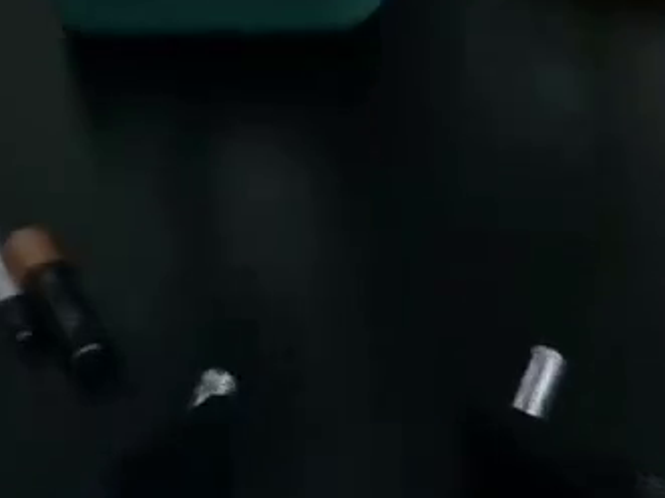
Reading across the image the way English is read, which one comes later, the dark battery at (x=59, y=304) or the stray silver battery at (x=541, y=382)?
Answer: the stray silver battery
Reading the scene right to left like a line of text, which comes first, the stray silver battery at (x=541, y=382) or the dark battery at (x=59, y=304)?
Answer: the stray silver battery
